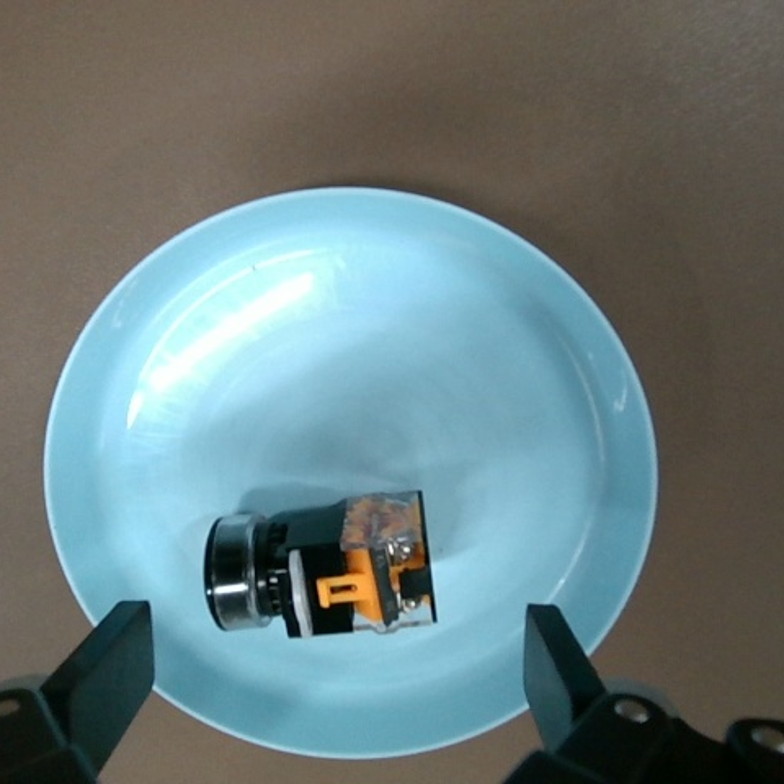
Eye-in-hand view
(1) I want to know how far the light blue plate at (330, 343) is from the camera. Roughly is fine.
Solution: around 19 centimeters
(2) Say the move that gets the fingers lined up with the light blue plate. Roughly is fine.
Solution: left: 0 centimeters, up: 8 centimeters
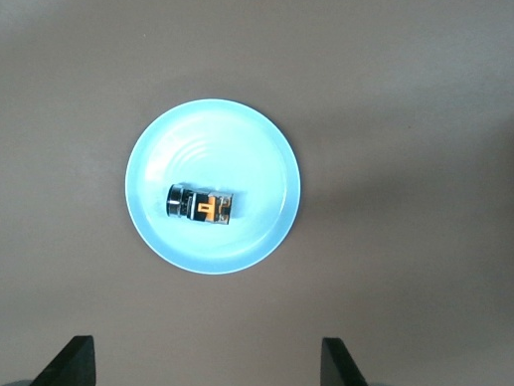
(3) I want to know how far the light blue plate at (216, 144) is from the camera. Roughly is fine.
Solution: around 41 centimeters
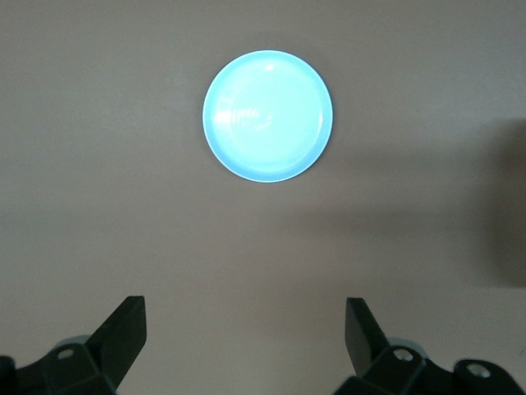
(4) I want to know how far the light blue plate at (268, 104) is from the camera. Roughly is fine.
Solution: around 49 centimeters
